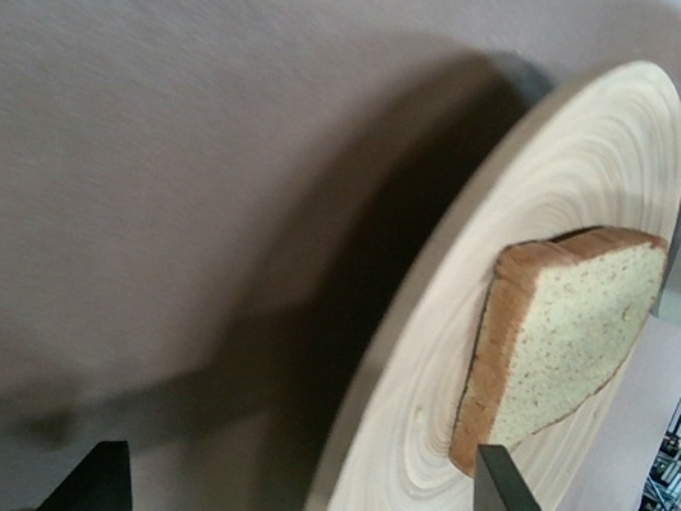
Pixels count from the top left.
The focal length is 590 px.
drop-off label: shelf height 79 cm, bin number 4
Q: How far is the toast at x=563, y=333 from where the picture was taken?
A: roughly 0.254 m
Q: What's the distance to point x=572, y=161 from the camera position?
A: roughly 0.226 m
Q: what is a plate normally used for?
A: holding or serving food
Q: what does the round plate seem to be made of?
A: it looks like it's made of light-colored wood.
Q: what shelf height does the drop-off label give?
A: the label gives a shelf height of 79 cm.
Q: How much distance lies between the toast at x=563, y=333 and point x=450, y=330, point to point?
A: roughly 0.059 m
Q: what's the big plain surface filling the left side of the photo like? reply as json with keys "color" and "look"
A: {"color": "greyish brown", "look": "plain and smooth with a dark shadow"}
